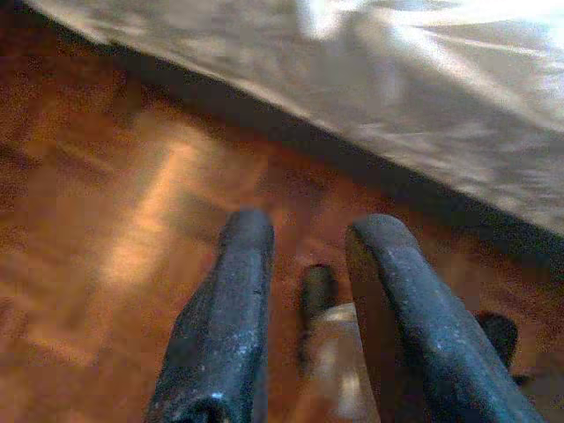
### How much farther from the viewer is the spot at (227,189) than the spot at (539,214)? Round it.
~25 cm.

### Which would the camera see as farther away: the spot at (228,297) or the spot at (350,106)?
The spot at (350,106).

### How far is the spot at (350,106) from the spot at (227,189)? Round it.
~35 cm.

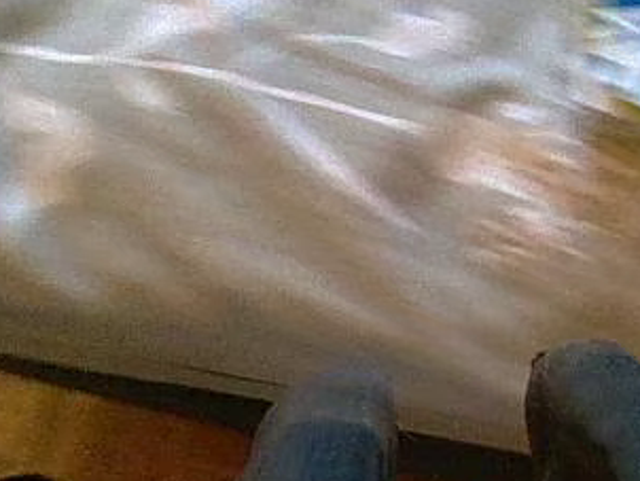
### Which would the camera see as farther away: the spot at (528,49) or the spot at (39,448)?
The spot at (39,448).

### How far is the spot at (528,49) from the spot at (39,448)? Round it.
~64 cm.

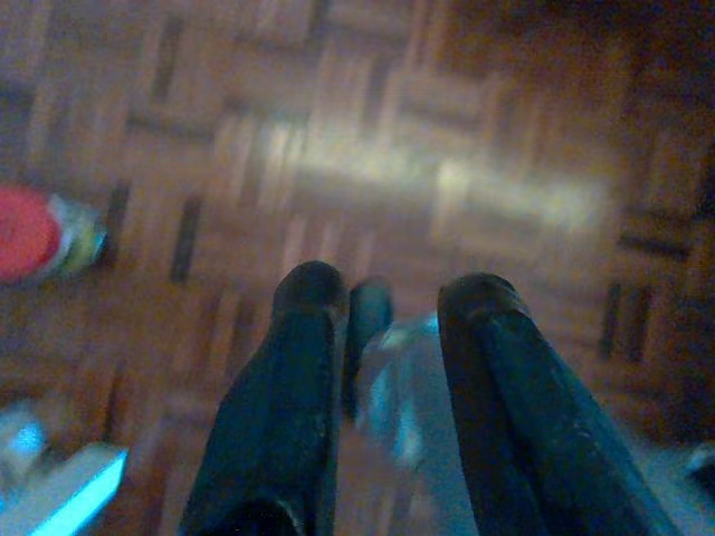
### How far is the spot at (174,462) from the spot at (228,312)? Round it.
~23 cm.

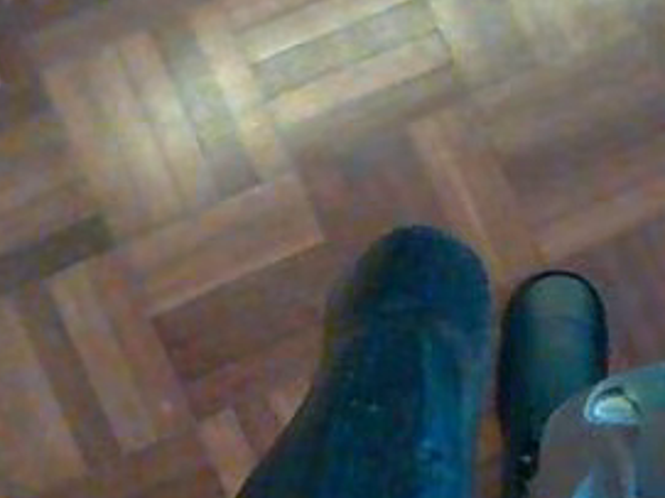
### How far is the parquet floor located at (96,18) from the spot at (236,396)? Round it.
~27 cm.

